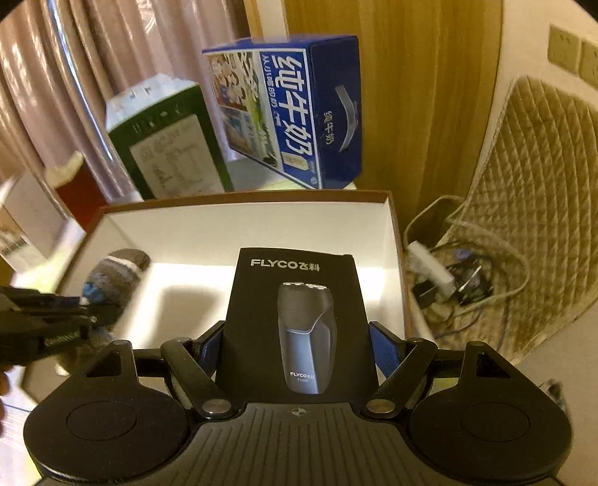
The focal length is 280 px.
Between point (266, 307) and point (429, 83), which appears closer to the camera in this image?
point (266, 307)

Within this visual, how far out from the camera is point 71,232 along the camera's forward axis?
467 millimetres

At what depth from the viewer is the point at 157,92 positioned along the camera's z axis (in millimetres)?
290

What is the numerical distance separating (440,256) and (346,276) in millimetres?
678

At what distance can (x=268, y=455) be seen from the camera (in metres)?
0.042

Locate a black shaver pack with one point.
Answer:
[299,322]

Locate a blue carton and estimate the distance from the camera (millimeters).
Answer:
(299, 112), 317 millimeters

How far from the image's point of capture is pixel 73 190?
13.70 inches

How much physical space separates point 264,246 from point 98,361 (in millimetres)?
244

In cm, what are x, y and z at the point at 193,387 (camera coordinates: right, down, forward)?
(-2.8, 3.4, 6.4)

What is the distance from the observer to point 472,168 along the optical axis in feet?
2.168

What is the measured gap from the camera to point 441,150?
0.595 m

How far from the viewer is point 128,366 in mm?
65

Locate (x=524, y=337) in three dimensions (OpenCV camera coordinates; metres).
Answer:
(0.524, 0.182, 0.473)

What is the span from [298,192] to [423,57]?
0.447m

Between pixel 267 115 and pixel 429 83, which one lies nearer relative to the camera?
pixel 267 115

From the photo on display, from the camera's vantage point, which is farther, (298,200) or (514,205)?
(514,205)

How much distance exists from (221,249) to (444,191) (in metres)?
0.664

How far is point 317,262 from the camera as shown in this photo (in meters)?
0.149
